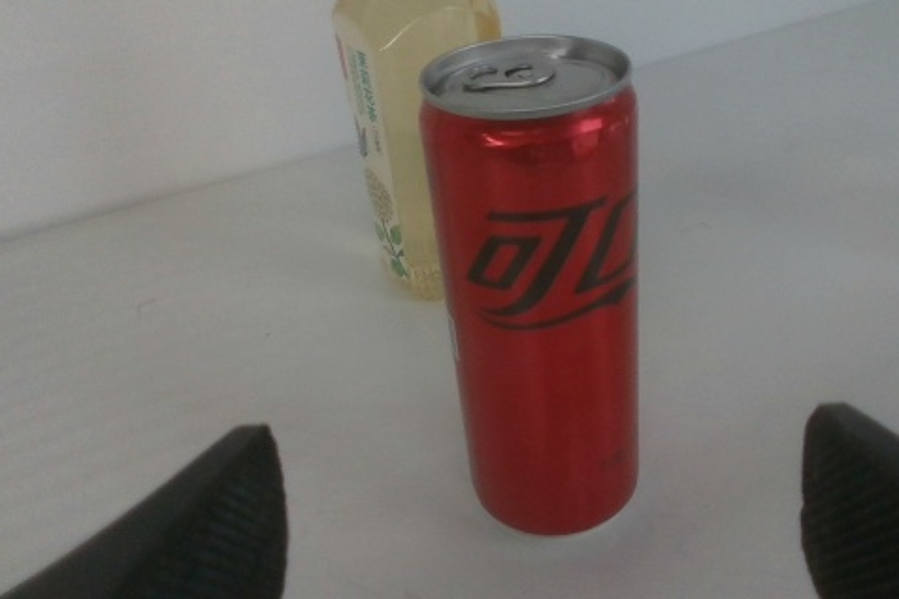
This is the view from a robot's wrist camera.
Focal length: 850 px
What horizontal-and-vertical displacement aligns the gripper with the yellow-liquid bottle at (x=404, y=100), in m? 0.050 meters to the left and 0.009 meters up.
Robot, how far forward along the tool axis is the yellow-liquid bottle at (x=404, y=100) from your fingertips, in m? About 0.242 meters.
